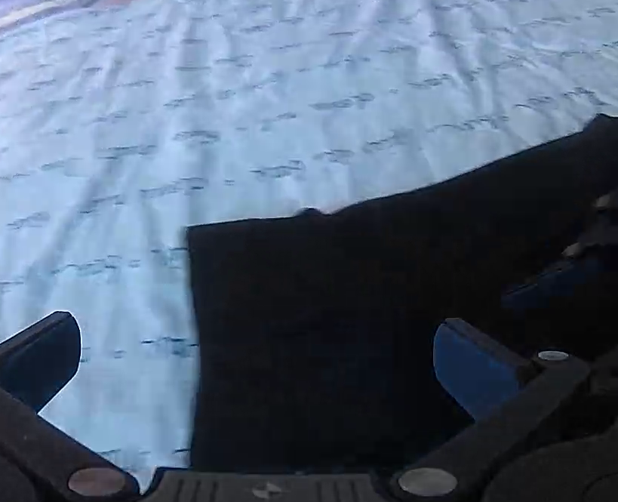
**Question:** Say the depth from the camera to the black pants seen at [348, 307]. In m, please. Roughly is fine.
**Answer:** 0.29 m.

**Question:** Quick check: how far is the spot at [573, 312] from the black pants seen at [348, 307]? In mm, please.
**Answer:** 115 mm.

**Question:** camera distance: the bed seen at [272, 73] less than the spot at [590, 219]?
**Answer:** Nope.

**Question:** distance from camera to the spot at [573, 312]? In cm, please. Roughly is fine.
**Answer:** 25 cm.

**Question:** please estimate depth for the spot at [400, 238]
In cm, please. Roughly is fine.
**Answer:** 31 cm.

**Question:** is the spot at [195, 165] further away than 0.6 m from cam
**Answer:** Nope.

